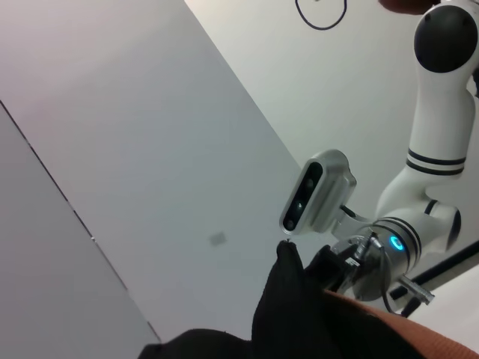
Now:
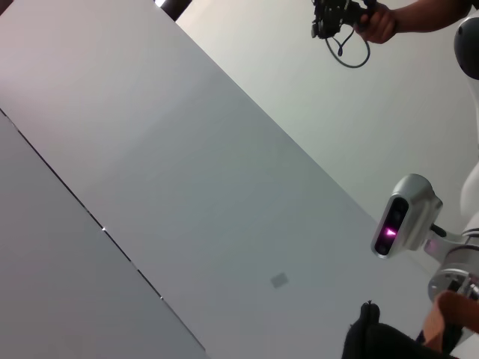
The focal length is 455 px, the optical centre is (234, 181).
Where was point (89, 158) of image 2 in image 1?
[34, 83]
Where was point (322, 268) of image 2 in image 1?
[261, 234]
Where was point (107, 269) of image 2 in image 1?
[39, 203]
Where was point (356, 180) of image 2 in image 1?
[301, 156]
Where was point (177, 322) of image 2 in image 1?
[107, 267]
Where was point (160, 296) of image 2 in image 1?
[91, 236]
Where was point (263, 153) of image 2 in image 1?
[222, 111]
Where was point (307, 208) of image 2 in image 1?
[256, 173]
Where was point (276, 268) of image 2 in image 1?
[216, 227]
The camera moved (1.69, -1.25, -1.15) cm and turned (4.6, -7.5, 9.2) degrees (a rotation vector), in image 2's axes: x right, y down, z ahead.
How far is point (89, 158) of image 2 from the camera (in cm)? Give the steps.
Match in image 1: (34, 83)
Lens distortion: small
Corrected for the turn = (34, 83) rotated by (-4.6, 7.5, -9.2) degrees = (94, 151)
Disparity in y = 151 - 158 = -7 px, too small to triangulate
Estimated depth: about 95.8 cm
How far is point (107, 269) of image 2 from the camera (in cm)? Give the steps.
Match in image 1: (39, 203)
Lens distortion: small
Corrected for the turn = (39, 203) rotated by (-4.6, 7.5, -9.2) degrees = (113, 263)
Disparity in x = 113 - 107 = 6 px, too small to triangulate
Estimated depth: about 85.9 cm
